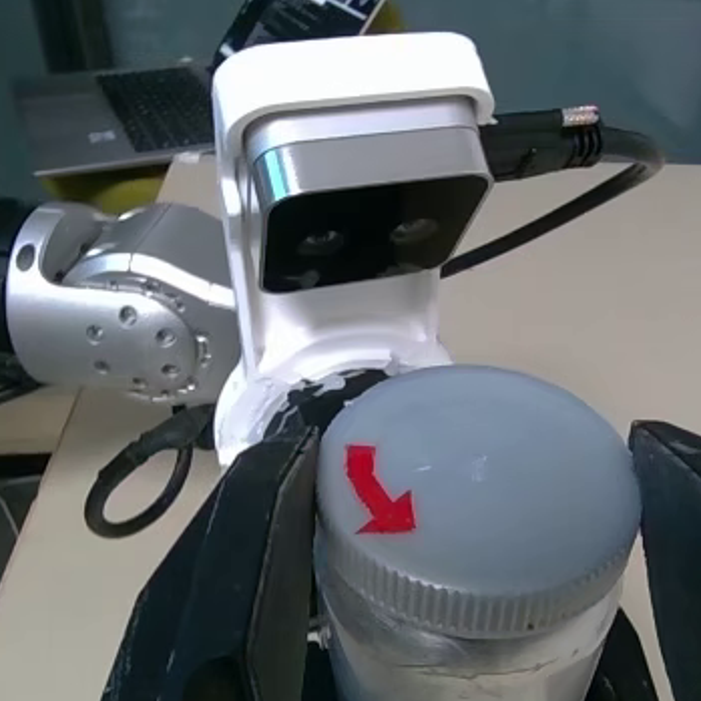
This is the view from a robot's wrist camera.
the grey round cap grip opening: 0.049 meters
